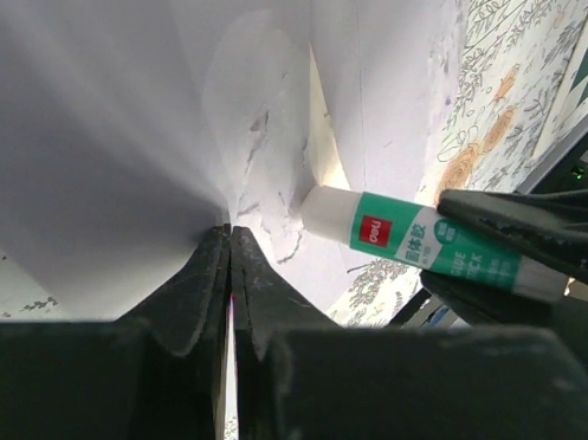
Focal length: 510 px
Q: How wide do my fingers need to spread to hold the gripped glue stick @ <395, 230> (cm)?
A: 1.6 centimetres
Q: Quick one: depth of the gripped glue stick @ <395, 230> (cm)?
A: 15.4 centimetres
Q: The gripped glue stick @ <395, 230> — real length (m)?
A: 0.078 metres
